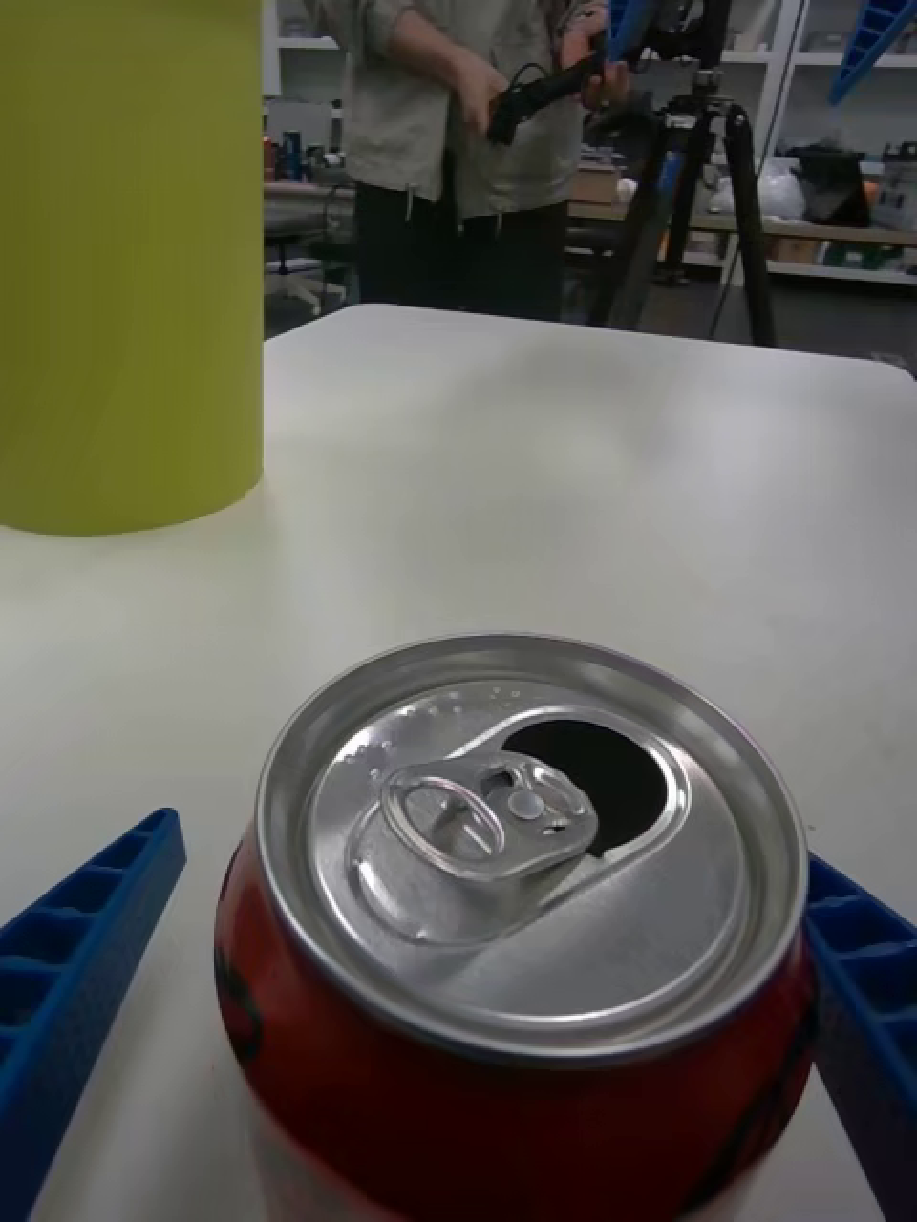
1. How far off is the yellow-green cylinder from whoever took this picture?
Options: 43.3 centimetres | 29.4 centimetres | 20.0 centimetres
29.4 centimetres
